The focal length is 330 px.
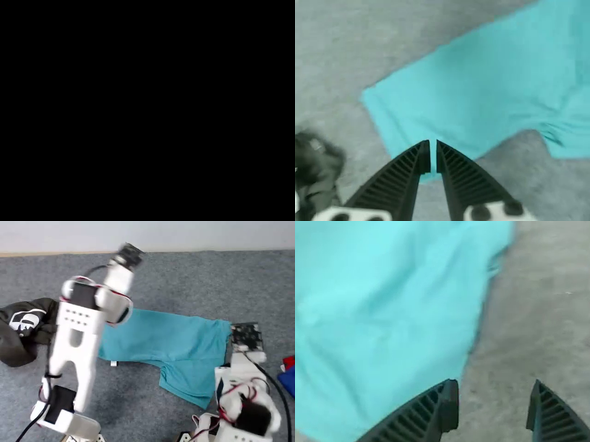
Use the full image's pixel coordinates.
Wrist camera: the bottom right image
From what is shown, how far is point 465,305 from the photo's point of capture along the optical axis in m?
0.261

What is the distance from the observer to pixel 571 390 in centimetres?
25.7

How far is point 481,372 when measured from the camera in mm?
254

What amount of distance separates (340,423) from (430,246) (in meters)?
0.149

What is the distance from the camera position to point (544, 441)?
9.4 centimetres

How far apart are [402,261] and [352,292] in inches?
1.76

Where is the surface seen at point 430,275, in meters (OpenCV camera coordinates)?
(-0.009, -0.045, 0.265)

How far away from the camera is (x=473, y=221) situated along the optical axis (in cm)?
25.9

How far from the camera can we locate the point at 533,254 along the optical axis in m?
0.277

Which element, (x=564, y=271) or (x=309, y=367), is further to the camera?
(x=564, y=271)

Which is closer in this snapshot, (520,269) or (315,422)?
(315,422)

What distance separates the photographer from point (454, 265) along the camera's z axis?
0.868 ft

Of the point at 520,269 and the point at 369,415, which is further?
the point at 520,269

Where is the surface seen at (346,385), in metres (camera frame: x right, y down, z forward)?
(-0.068, 0.039, 0.243)

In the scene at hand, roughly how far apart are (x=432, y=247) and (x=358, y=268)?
0.060 metres

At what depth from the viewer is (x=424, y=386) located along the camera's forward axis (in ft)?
0.812

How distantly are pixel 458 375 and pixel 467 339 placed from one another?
0.095 feet
